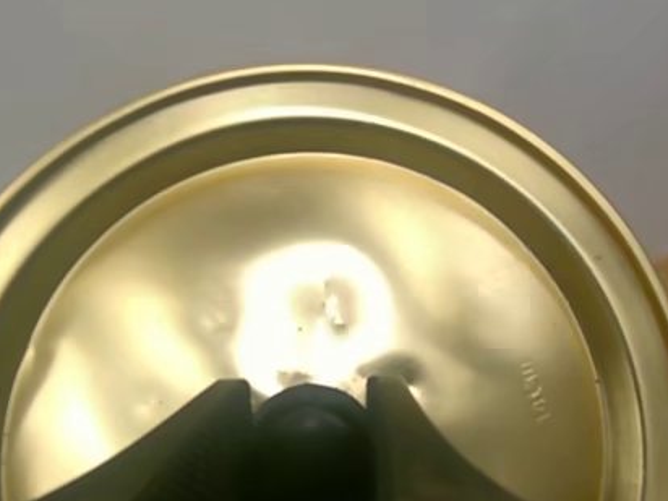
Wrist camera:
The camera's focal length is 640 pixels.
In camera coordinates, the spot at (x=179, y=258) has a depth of 16 cm.
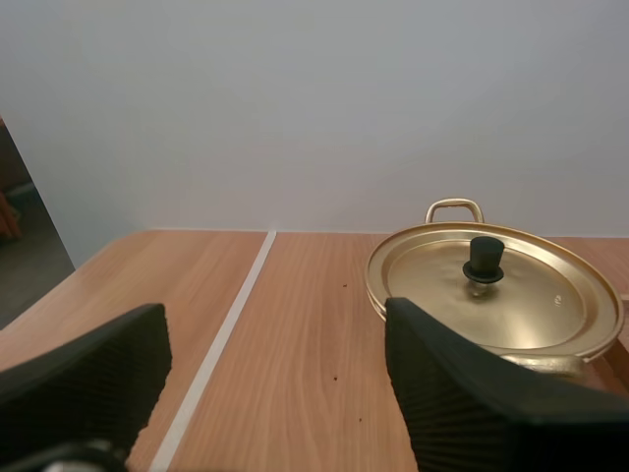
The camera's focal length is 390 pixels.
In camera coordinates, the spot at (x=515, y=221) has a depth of 47 cm.
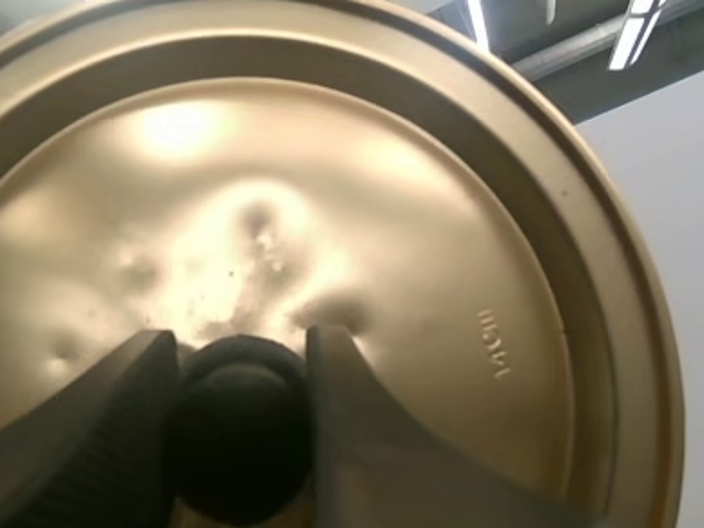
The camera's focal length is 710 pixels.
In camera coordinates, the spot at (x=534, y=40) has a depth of 416 cm.
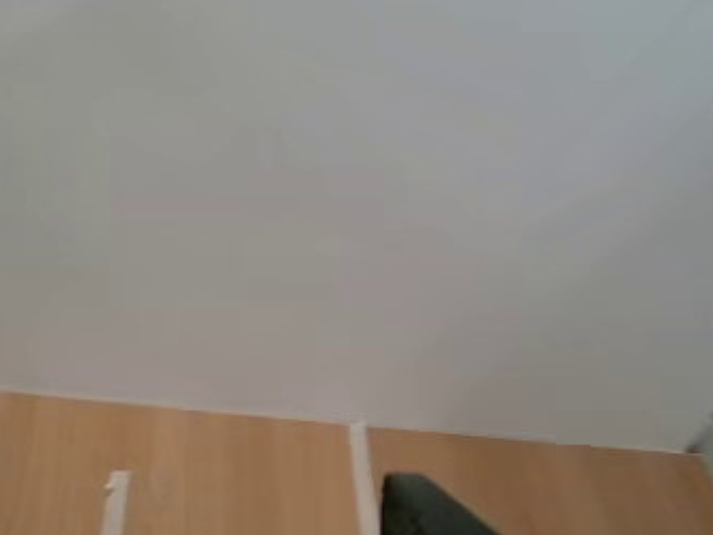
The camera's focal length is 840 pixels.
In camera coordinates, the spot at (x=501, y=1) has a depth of 41 cm.
